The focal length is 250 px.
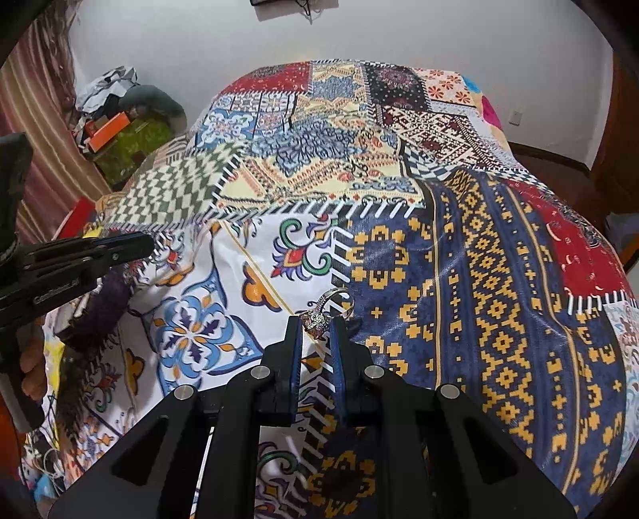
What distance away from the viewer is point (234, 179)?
0.216m

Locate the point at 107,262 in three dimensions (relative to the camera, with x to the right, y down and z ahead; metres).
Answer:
(-0.139, -0.001, 0.126)

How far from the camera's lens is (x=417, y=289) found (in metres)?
0.147

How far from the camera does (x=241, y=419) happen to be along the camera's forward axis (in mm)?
57

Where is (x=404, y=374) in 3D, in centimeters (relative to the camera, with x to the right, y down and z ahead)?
(5.2, 6.2, 12.1)

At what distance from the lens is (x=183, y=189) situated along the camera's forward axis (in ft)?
0.788

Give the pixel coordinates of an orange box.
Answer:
(106, 130)

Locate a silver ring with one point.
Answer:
[326, 309]

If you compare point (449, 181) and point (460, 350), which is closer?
point (460, 350)

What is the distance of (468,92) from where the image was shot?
42.1cm

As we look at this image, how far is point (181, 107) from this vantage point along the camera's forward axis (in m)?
1.240

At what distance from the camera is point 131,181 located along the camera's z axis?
87.3 centimetres

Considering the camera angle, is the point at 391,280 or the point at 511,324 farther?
the point at 391,280

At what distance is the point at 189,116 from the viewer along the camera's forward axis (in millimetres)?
1321

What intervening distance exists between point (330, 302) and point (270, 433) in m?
0.089

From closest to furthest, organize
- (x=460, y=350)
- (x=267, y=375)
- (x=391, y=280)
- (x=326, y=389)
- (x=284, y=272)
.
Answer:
(x=267, y=375) < (x=460, y=350) < (x=326, y=389) < (x=391, y=280) < (x=284, y=272)

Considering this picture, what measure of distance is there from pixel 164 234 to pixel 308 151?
17.9 cm

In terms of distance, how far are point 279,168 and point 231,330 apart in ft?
0.503

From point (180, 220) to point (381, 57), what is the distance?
4.405 ft
